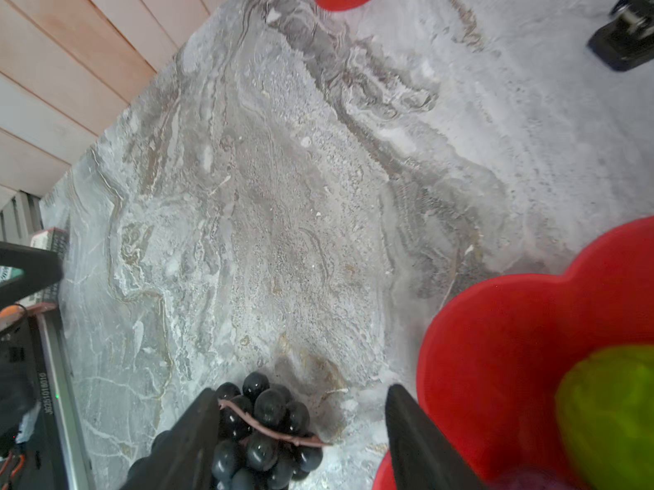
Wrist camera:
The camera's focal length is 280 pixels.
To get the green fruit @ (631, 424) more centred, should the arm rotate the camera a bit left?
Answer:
no
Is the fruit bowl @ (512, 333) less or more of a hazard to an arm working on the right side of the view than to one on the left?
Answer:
more
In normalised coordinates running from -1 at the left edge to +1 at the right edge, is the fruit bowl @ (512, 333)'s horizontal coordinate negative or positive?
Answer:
positive
